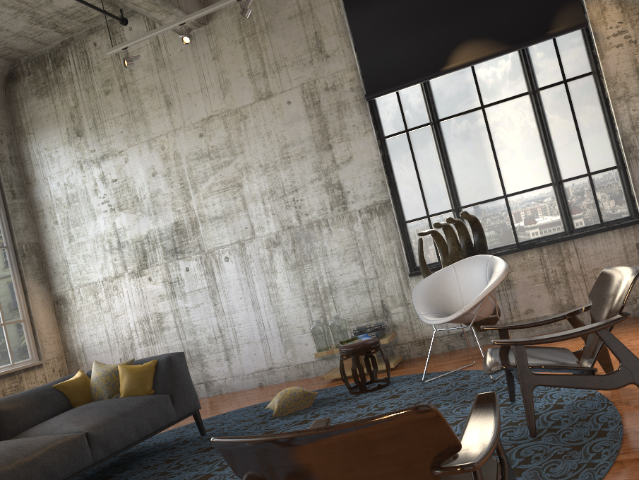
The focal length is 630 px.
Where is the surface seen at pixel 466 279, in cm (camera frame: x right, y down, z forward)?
(140, 38, 596)

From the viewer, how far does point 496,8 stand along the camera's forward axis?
6904mm

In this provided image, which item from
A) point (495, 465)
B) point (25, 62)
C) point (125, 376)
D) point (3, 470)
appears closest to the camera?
point (495, 465)

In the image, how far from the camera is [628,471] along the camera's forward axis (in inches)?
111

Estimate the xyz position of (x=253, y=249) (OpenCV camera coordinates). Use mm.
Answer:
(-844, 127, 7962)

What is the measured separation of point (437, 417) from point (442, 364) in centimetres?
496

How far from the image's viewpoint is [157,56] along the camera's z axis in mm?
8352

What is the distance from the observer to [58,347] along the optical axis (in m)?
8.94

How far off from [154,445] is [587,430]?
13.2ft

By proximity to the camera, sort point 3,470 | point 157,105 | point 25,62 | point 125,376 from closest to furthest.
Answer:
point 3,470
point 125,376
point 157,105
point 25,62

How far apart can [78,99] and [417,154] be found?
15.9ft

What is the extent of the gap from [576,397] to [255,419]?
303 cm

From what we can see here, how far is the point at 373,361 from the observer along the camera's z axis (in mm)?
6384

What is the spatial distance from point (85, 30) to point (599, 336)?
7.86 meters

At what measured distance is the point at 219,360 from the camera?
26.8 ft

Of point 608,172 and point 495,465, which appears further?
point 608,172

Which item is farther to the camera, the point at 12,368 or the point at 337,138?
the point at 12,368

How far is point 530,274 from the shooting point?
6.87m

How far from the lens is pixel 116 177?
8620 millimetres

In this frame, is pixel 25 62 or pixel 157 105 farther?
pixel 25 62

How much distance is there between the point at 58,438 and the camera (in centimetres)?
434

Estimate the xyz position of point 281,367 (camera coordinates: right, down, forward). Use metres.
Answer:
(-0.48, 1.61, 7.88)

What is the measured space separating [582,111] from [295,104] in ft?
10.7
